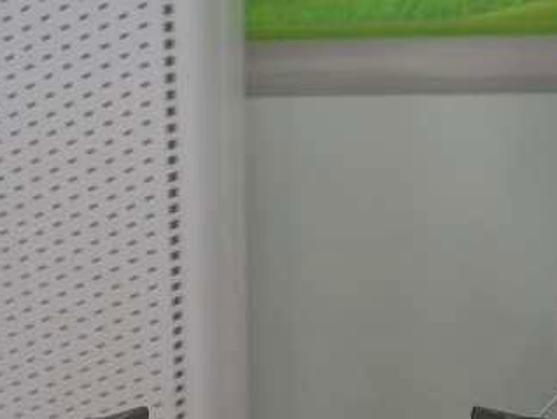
> Pixel (512, 69) or pixel (198, 114), which one's closer?
Pixel (198, 114).
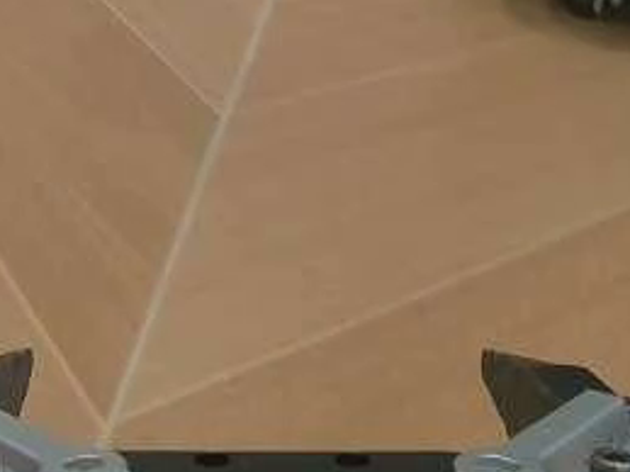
> Pixel (113, 361) or pixel (93, 76), which one's closer?
Pixel (113, 361).
